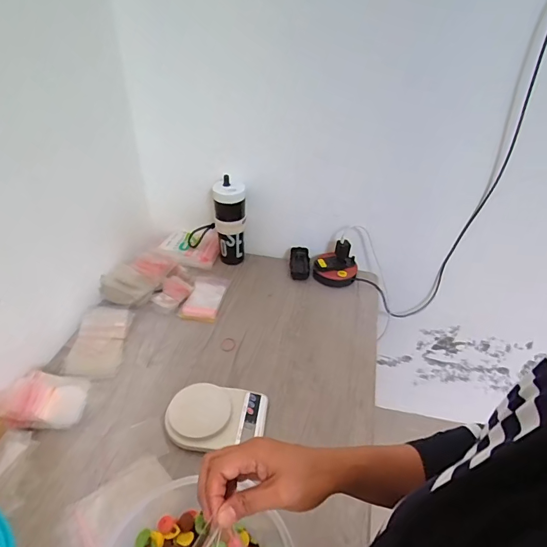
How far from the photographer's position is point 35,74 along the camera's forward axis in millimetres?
921

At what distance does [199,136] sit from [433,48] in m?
0.584

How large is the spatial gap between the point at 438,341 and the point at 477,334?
4.51 inches

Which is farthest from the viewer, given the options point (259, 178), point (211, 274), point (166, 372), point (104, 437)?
point (211, 274)

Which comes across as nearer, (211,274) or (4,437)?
(4,437)

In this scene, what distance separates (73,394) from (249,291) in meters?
0.467

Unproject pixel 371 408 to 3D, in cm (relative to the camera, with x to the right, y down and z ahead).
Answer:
(20.1, 27.7, 82.5)

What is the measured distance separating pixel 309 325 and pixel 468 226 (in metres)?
0.494

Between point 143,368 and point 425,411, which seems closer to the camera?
point 143,368

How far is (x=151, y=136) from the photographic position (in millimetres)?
1011

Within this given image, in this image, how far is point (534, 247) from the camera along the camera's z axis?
3.498 ft

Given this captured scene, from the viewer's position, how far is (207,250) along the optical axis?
1.156 m

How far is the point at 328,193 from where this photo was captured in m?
0.972

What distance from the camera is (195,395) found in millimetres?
755

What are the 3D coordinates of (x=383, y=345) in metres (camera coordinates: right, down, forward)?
(0.365, 0.240, 1.332)

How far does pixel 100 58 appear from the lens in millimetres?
872

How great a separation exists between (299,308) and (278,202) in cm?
28.3

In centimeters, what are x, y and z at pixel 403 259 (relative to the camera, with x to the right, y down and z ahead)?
(36.2, -3.9, 111.8)

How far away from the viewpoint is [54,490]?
2.139 ft

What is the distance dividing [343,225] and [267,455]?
2.599 ft

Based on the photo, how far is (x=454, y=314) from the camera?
1.211 m

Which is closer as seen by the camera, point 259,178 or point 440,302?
point 259,178

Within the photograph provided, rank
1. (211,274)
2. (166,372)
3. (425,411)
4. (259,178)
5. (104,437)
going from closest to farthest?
1. (104,437)
2. (166,372)
3. (259,178)
4. (211,274)
5. (425,411)
